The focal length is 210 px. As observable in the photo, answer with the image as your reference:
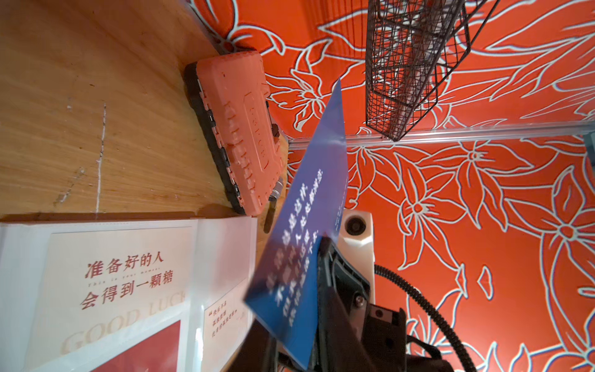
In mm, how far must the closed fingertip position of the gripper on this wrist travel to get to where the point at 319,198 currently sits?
53

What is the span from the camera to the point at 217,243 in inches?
13.72

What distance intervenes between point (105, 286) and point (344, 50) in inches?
19.67

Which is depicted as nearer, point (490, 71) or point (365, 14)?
point (365, 14)

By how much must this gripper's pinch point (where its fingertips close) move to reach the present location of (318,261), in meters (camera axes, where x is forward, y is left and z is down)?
(0.034, -0.011, -0.003)

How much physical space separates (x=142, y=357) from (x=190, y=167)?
0.22 metres

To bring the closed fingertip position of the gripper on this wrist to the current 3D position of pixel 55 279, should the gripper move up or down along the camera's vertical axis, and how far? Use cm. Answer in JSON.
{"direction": "down", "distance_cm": 2.4}

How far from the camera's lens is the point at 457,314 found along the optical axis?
24.31 inches

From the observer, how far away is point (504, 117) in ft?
2.02

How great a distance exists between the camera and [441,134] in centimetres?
71.1

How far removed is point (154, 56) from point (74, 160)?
15.1 cm

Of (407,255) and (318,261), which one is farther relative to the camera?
(407,255)

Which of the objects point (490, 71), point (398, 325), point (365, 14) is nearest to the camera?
point (398, 325)

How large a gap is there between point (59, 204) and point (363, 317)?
0.879 feet

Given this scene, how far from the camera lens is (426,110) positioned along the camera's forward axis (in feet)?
1.93

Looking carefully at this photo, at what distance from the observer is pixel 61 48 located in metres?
0.18

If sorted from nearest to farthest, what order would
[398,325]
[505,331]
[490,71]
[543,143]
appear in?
[398,325], [490,71], [505,331], [543,143]

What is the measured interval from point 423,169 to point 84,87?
0.82 metres

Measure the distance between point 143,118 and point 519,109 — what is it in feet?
2.85

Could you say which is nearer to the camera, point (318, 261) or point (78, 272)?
point (318, 261)

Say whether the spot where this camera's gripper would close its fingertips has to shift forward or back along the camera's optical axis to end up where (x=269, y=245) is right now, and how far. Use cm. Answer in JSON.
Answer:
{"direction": "back", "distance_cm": 2.0}

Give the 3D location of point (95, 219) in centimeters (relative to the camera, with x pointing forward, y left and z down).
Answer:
(20.0, 19.7, 3.6)

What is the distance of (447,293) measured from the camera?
2.080 feet

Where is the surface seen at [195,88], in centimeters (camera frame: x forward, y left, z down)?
(30.1, 15.2, -12.3)

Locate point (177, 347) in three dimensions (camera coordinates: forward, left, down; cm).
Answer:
(27.2, 16.2, 20.5)

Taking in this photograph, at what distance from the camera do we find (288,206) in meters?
0.09

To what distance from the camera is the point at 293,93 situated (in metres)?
0.57
